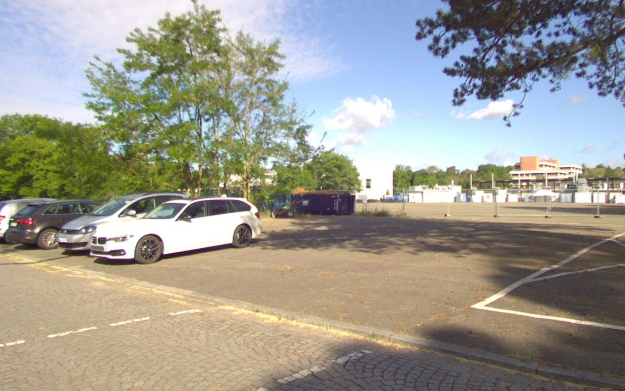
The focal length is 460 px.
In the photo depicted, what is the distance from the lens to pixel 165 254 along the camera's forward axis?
11.2 m

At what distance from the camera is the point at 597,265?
8.80m

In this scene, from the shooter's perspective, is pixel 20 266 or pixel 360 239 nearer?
pixel 20 266

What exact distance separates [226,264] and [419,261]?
433 cm

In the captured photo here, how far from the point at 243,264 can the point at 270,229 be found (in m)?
8.82

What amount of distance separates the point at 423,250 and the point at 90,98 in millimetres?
14769

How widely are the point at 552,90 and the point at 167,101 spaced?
17312 mm

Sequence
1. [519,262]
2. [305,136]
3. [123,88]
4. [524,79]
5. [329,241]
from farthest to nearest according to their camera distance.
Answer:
[305,136]
[123,88]
[329,241]
[524,79]
[519,262]

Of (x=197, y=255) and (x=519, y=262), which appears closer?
(x=519, y=262)

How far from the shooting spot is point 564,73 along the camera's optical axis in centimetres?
1007

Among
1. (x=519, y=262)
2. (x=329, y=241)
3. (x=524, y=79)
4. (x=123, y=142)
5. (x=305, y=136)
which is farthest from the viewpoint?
(x=305, y=136)

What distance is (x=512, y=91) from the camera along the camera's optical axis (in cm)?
1083

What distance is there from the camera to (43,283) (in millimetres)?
8908

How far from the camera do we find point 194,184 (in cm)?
2656

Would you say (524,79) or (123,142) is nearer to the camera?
(524,79)

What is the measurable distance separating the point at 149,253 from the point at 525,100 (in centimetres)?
990

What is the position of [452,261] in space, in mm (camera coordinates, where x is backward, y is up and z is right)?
(-9892, -1400, 3057)

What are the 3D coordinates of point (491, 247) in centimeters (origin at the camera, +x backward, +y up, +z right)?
(-1200, -134, 478)

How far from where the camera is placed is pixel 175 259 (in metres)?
11.8

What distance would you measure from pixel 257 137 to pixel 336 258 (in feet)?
63.2

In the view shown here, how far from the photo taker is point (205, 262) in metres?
11.0

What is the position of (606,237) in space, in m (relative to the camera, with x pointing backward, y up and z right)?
(-13.44, -1.25, 8.89)

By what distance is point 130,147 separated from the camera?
19028 mm
